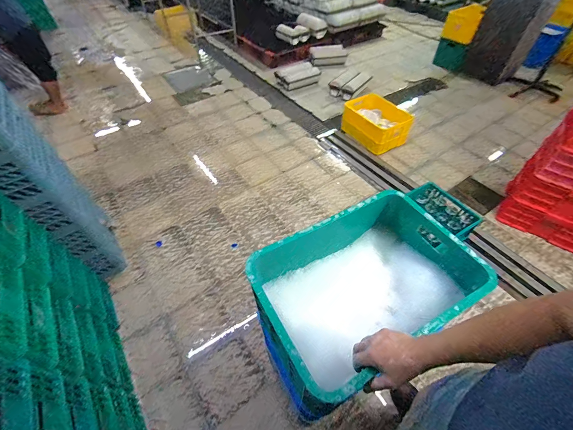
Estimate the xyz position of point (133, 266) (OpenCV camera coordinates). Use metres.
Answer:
(-0.974, 0.330, 1.743)

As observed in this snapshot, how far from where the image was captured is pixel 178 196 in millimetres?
2120

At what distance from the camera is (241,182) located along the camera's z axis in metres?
2.21

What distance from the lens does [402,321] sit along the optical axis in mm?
754

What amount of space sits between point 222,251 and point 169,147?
4.480ft

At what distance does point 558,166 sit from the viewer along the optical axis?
1.62 meters

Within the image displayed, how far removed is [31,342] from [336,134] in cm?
248.7

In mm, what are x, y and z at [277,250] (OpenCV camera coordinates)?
(-25, 93, 714)

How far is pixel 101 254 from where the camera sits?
1.59 m

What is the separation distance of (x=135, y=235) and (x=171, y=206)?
0.33m

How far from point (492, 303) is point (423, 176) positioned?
111.1cm

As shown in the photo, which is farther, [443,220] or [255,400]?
[443,220]

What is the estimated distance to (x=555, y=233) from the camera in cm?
183.9

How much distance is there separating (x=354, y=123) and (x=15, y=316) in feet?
8.07

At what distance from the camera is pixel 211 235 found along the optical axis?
1.86m

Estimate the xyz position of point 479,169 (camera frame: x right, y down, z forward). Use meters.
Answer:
(1.648, -0.392, 2.344)

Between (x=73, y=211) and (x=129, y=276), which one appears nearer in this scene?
(x=73, y=211)

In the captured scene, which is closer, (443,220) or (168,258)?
(443,220)

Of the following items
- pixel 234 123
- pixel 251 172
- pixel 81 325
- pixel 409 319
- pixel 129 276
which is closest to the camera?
pixel 409 319

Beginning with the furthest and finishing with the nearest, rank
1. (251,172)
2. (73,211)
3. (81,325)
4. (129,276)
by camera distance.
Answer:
(251,172), (129,276), (73,211), (81,325)

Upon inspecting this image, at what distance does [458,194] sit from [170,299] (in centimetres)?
224.2

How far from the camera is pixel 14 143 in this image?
3.619ft

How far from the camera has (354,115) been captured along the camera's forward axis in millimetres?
2428
